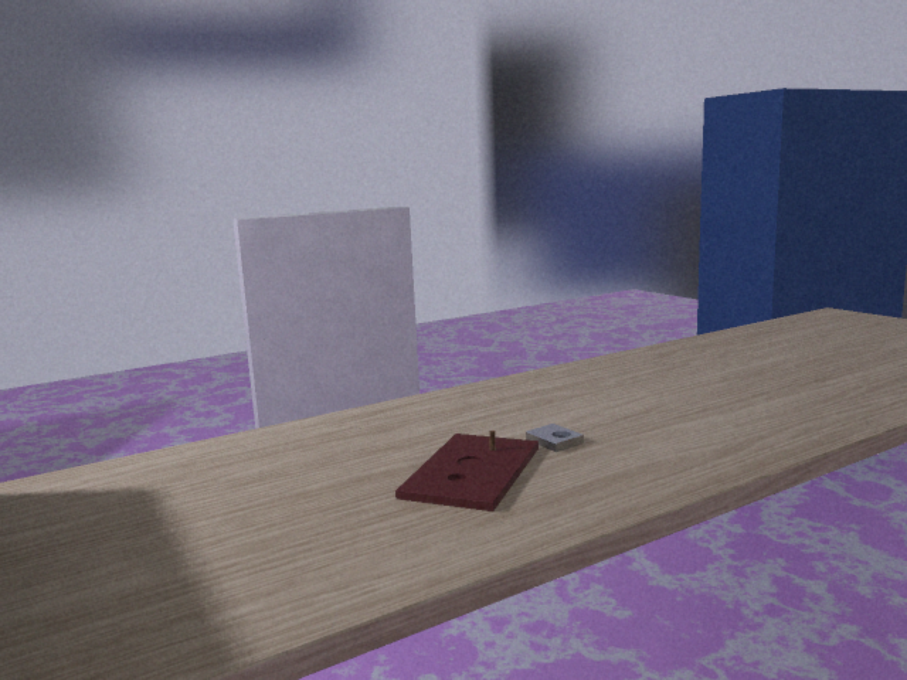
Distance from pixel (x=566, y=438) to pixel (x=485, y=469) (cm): 15 cm
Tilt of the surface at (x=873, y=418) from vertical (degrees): 90°
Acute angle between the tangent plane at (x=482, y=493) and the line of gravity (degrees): 89°
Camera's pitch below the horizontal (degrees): 13°
